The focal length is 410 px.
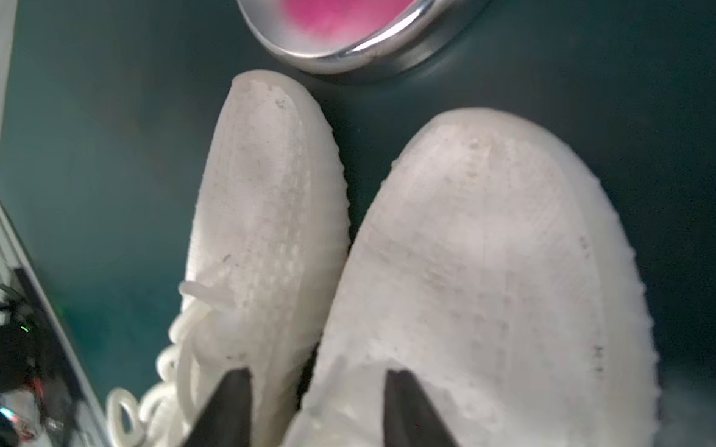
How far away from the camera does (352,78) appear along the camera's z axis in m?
0.176

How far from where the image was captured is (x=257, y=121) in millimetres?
170

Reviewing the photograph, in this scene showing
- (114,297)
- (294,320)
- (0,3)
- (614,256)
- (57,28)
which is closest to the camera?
(614,256)

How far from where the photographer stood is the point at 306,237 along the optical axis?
0.162 metres

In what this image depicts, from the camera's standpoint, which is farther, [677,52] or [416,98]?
[416,98]

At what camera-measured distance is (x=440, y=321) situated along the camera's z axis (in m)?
0.126

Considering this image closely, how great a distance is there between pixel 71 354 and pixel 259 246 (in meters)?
0.308

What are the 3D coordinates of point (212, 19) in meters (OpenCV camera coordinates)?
(-0.090, -0.119, 0.233)

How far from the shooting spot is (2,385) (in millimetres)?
353

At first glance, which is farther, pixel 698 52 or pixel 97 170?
pixel 97 170

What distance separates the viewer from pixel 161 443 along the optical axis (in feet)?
0.531

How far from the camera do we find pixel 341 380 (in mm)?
130

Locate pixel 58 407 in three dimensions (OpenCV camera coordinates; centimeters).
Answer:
(-26.5, 15.1, 35.2)

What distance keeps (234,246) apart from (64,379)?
0.310m

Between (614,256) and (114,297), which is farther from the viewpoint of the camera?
(114,297)

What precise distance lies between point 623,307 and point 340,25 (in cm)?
12.7

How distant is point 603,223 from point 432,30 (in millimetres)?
84

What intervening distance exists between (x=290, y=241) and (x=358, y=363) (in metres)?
0.052

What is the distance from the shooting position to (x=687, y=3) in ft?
0.407

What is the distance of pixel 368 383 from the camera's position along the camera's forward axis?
0.416 ft

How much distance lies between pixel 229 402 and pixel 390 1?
0.443ft

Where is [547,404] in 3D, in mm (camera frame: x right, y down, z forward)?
(45, 40, 113)

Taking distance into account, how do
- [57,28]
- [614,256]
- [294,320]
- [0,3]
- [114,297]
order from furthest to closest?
1. [0,3]
2. [57,28]
3. [114,297]
4. [294,320]
5. [614,256]
